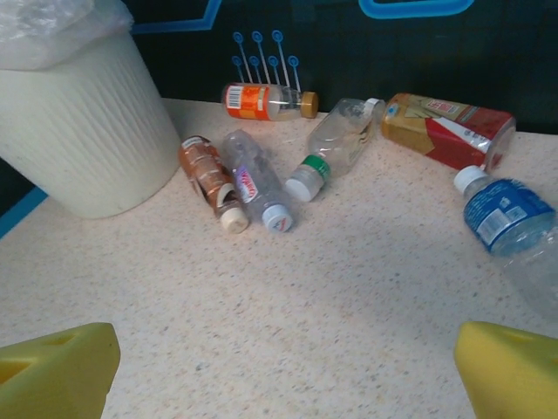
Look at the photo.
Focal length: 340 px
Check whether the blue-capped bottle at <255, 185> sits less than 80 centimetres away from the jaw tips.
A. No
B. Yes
B
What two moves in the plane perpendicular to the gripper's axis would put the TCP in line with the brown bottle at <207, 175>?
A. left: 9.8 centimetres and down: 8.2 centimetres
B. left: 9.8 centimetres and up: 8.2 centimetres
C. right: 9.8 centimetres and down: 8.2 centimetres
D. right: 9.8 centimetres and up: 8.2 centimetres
A
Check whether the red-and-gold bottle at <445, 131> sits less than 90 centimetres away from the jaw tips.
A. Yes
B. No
A
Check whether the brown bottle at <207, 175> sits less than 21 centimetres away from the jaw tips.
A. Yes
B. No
B
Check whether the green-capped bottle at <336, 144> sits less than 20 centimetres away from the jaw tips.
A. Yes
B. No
B
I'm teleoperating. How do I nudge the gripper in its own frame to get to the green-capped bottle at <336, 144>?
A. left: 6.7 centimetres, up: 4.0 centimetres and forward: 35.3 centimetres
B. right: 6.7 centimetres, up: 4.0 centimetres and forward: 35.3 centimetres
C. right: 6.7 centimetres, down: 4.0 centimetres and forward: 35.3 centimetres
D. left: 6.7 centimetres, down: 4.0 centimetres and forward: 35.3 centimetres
C
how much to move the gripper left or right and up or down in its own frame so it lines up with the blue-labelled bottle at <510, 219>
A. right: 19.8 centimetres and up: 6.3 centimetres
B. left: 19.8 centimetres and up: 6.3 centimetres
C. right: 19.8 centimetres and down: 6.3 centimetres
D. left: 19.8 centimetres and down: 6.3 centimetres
C
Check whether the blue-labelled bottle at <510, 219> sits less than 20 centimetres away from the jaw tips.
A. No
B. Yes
A
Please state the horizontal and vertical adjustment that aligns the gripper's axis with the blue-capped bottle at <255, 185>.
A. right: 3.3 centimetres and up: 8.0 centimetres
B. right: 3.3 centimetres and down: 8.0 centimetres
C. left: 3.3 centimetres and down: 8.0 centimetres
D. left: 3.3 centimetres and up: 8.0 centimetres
C
